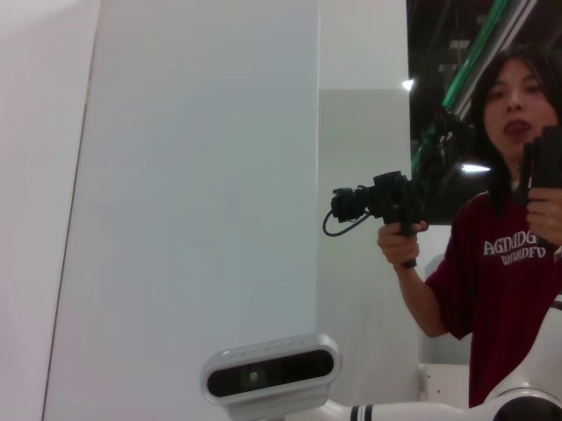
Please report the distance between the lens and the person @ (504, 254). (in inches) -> 41.3 inches
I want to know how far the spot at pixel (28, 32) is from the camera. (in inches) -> 31.5 inches
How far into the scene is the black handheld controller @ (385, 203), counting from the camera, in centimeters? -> 101.0 centimeters
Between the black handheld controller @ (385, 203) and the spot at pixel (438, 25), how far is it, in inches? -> 183.2 inches
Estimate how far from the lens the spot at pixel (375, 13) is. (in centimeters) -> 231.0 centimeters
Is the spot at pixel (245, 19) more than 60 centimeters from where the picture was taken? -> yep
